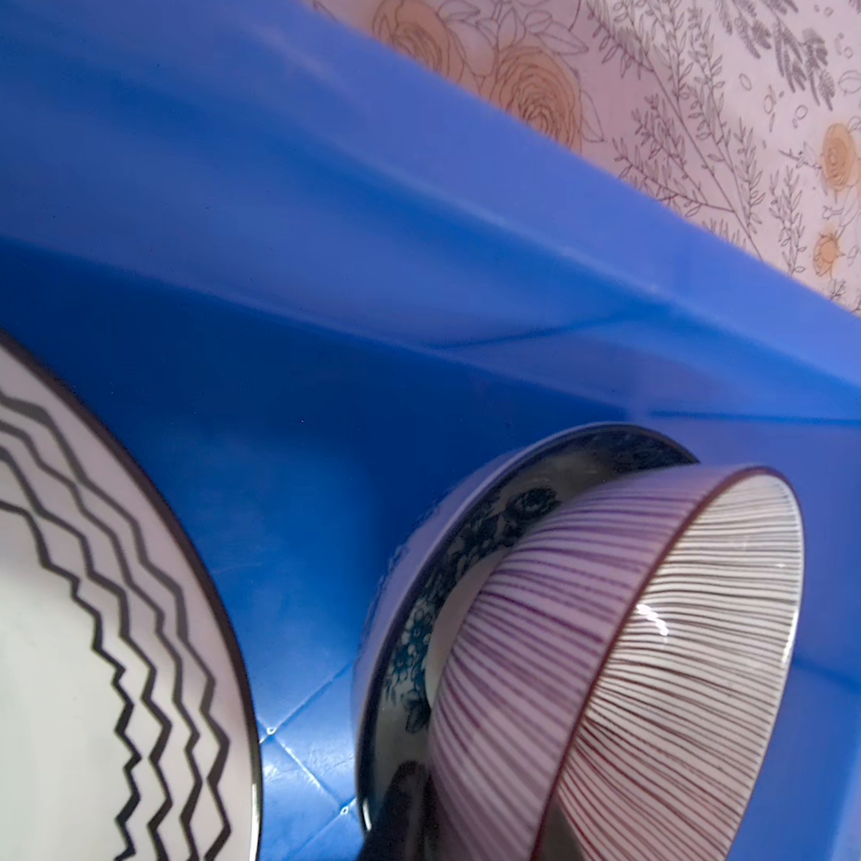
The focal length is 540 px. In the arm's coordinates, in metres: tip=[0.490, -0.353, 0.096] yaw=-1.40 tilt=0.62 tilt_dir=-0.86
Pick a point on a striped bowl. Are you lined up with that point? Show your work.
Striped bowl: pixel (593, 670)
Where the gripper would land if lowered vertically: (333, 631)
Error right in the image ≈ 0.004 m
Error up in the image ≈ 0.031 m (measured in the arm's xy plane; from this camera angle, the point appears below the landing spot)
Image right, in the arm's axes = (cos(yaw), sin(yaw)) = (cos(-1.40), sin(-1.40)) = (0.170, -0.985)
Image up, in the arm's axes = (-sin(yaw), cos(yaw)) = (0.985, 0.170)
Move = error right * image right + error up * image up = 0.004 * (0.170, -0.985) + 0.031 * (0.985, 0.170) = (0.031, 0.001) m
Target = tip + move = (0.490, -0.353) + (0.031, 0.001) = (0.521, -0.352) m
Length of the move = sqrt(0.031^2 + 0.001^2) = 0.031 m
Lined up (within 0.02 m)? 0.031 >= 0.02, so no
